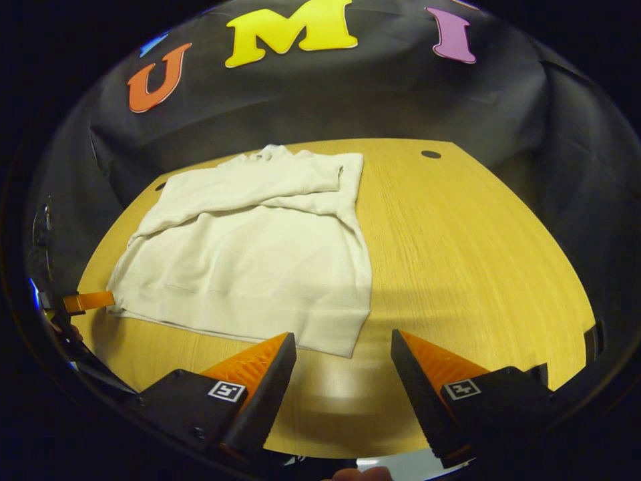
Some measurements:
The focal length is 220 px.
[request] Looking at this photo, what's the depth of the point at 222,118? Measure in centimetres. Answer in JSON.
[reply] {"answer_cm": 51.8}
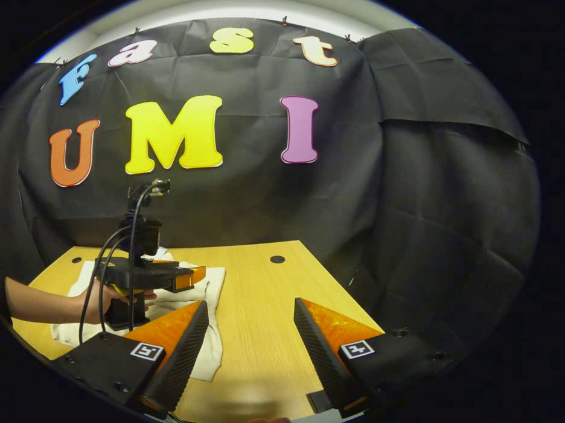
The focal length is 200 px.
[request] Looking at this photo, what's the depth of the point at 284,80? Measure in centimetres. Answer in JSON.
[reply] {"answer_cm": 62.6}
